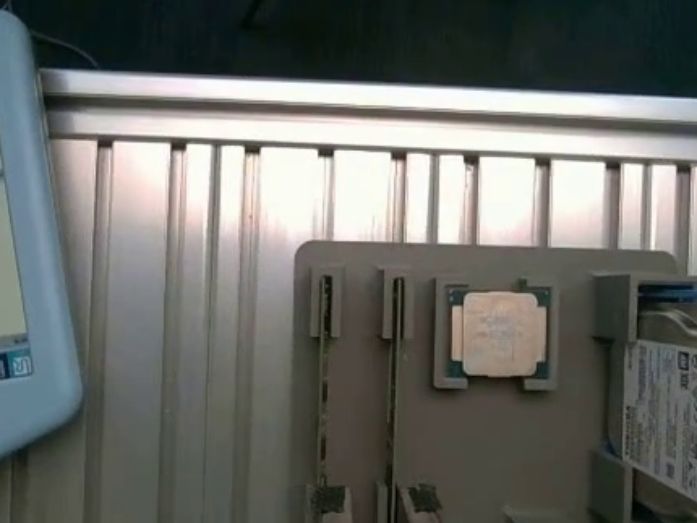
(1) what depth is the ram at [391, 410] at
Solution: It's about 33 centimeters away.
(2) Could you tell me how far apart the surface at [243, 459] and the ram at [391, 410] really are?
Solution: They're about 8 centimeters apart.
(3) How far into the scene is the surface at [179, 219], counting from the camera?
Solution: That's 35 centimeters.
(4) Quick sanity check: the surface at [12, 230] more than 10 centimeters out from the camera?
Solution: Yes.
